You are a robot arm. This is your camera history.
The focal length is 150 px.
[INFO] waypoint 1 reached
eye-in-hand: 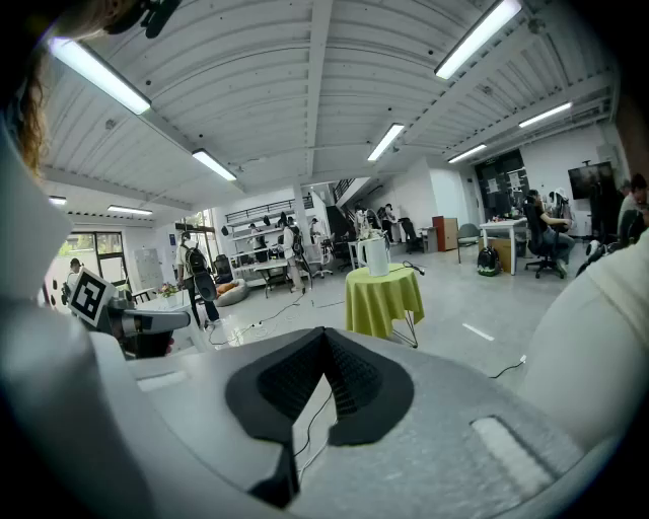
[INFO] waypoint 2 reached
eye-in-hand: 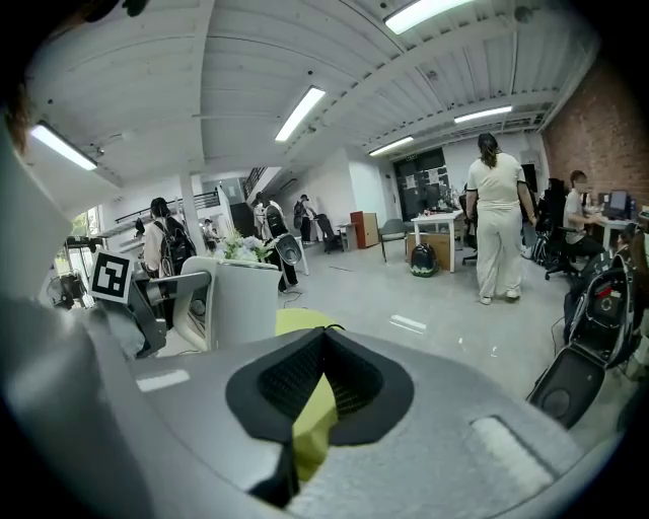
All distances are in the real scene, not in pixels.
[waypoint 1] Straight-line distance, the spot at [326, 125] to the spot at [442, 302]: 3.1 meters.
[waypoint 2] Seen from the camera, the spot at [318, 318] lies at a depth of 0.5 meters.
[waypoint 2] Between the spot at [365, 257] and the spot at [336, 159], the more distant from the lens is the spot at [336, 159].
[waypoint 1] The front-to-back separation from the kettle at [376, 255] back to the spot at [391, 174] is 3.7 meters.
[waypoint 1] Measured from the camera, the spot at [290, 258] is 2.9 meters away.
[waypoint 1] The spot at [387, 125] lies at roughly 2.2 meters from the camera.
